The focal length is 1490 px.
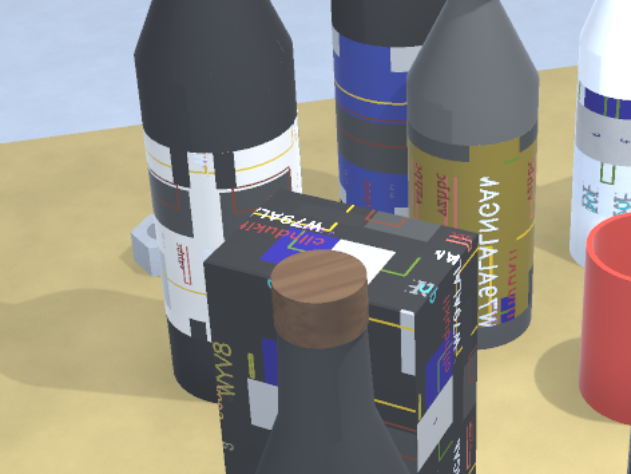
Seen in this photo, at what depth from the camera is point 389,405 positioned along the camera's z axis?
22.84 inches

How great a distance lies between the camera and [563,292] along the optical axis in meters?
0.85

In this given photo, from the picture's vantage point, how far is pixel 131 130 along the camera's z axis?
41.29 inches

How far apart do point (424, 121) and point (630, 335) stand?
0.483 ft

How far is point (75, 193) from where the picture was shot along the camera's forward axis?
978 millimetres

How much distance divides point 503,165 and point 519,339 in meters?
0.11

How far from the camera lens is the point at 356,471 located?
48.2cm

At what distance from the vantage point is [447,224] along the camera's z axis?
0.77 metres

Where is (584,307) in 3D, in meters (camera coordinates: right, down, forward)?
(0.136, 0.035, 0.748)

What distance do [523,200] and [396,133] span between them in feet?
0.28

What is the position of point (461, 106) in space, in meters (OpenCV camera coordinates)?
(0.072, -0.064, 0.734)

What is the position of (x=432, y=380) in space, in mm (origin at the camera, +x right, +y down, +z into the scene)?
(46, 56, 585)

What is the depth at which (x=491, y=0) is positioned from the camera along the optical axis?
728 millimetres

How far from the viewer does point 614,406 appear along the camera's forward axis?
29.53 inches

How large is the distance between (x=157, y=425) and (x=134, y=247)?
0.16 m

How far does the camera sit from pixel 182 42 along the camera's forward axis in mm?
682
